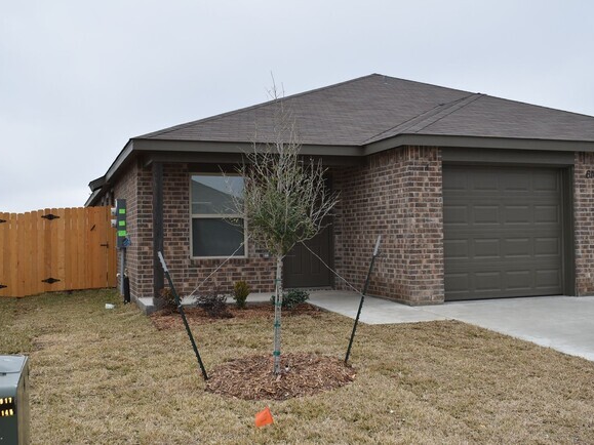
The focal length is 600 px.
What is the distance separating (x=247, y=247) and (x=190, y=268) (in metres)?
1.19

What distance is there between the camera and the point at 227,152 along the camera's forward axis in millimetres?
10518

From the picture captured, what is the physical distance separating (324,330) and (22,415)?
5.45 m

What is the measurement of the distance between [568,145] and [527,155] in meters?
0.76

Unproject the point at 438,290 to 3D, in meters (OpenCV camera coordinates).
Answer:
(2.42, 1.16, 10.14)

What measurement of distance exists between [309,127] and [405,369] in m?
6.82

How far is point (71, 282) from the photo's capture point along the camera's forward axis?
14.6 m

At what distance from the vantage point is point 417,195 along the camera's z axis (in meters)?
10.0

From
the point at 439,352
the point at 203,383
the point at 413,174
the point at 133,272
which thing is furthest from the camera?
the point at 133,272

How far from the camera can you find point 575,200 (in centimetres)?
1097

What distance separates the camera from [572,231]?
1100 cm

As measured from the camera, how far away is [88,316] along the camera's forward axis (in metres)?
10.5

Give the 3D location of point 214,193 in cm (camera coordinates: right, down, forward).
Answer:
(-162, -58, 1185)

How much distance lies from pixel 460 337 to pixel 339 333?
60.7 inches

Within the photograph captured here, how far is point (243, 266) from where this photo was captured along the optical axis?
38.9 feet

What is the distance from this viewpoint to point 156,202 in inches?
402

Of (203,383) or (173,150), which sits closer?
(203,383)

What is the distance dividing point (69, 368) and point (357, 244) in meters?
6.69

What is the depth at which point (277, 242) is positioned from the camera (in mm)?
5841

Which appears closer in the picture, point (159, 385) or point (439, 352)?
point (159, 385)

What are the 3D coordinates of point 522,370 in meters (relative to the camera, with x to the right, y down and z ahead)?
(2.26, 1.48, 5.93)

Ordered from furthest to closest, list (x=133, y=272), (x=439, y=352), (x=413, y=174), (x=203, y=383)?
(x=133, y=272), (x=413, y=174), (x=439, y=352), (x=203, y=383)

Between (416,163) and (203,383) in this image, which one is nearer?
(203,383)
